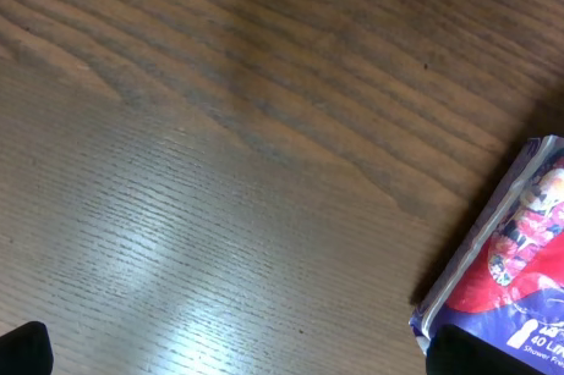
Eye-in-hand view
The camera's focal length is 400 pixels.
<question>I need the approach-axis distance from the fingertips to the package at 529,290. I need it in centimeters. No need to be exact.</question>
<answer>Approx. 7 cm.</answer>
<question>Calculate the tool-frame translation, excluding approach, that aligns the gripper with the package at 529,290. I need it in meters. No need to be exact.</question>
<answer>Move 0.13 m right and 0.04 m down.</answer>
